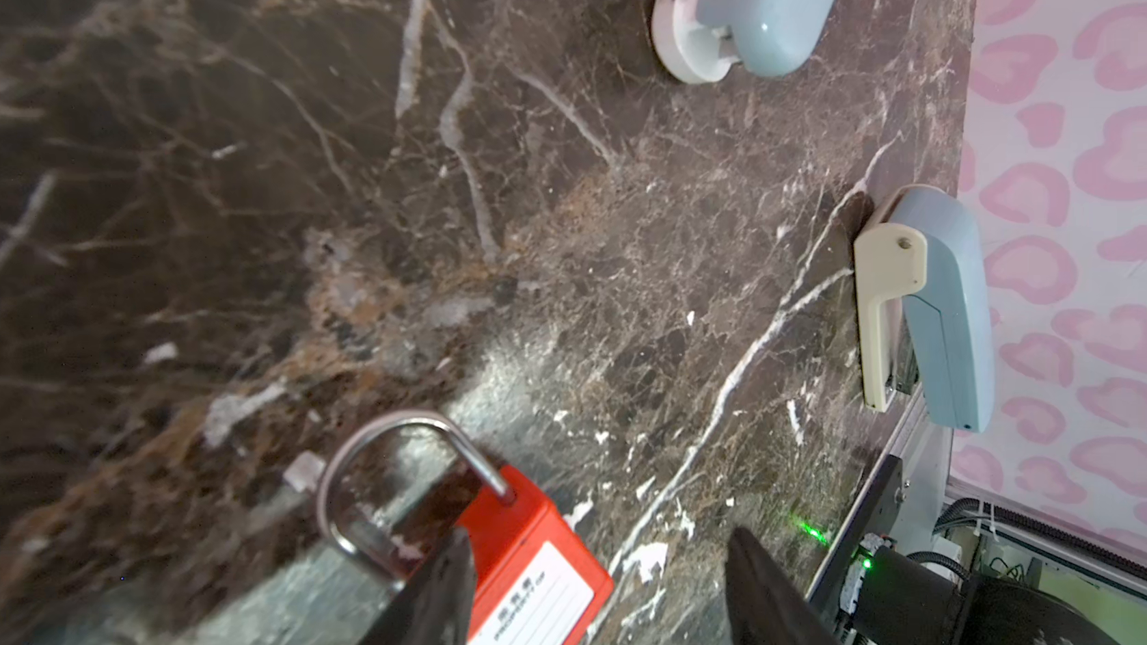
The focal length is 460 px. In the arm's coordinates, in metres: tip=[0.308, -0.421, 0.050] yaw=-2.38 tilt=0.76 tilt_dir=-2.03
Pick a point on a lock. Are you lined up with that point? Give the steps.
Lock: pixel (542, 583)
Where the gripper would land if lowered straight down: (529, 501)
Gap right in the image: about 0.001 m
Gap up in the image: about -0.020 m
Image right, in the arm's axes = (cos(yaw), sin(yaw)) = (cos(-2.38), sin(-2.38)) = (-0.724, -0.690)
Image up, in the arm's axes = (-sin(yaw), cos(yaw)) = (0.690, -0.724)
Move = gap right * image right + gap up * image up = 0.001 * (-0.724, -0.690) + (-0.020) * (0.690, -0.724) = (-0.015, 0.014) m
Goal = tip + move = (0.308, -0.421) + (-0.015, 0.014) = (0.293, -0.407) m
Length of the move = sqrt((-0.015)^2 + 0.014^2) = 0.021 m
Lined up (within 0.02 m)? 0.021 >= 0.02, so no
